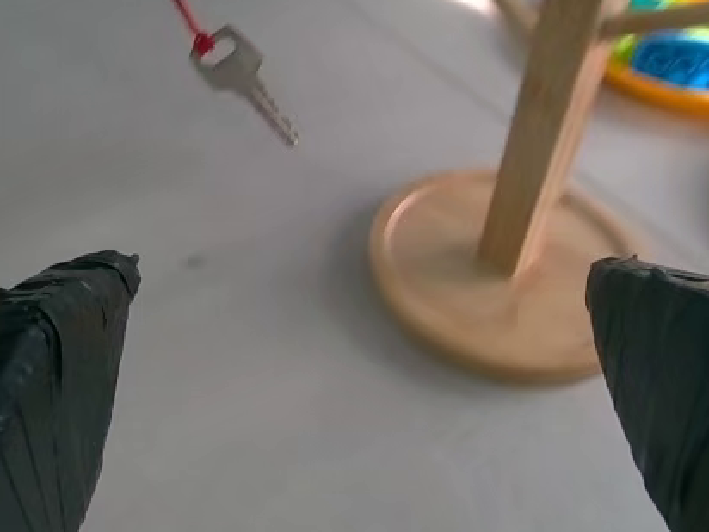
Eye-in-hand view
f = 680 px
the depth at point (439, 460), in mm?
265 millimeters.
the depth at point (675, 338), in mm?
83 millimeters.
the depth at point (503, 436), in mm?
276 millimeters.
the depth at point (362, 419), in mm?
275 millimeters.
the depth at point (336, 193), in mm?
364 millimeters.
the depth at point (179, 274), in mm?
316 millimeters.
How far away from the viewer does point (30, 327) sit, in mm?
69 millimeters.
